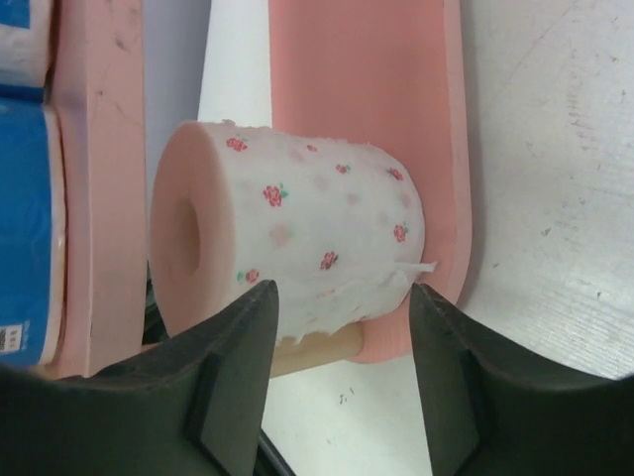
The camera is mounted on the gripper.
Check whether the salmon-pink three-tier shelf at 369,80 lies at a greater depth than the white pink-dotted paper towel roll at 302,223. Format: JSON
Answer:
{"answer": true}
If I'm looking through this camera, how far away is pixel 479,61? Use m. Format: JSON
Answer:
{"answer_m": 0.236}
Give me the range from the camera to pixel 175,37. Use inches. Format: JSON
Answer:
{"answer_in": 22.0}
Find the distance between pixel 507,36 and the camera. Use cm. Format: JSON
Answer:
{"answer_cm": 22.2}
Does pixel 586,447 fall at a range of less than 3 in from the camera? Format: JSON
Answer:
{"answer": true}
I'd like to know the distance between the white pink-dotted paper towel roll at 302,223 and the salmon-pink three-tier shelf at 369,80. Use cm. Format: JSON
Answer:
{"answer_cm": 13.4}
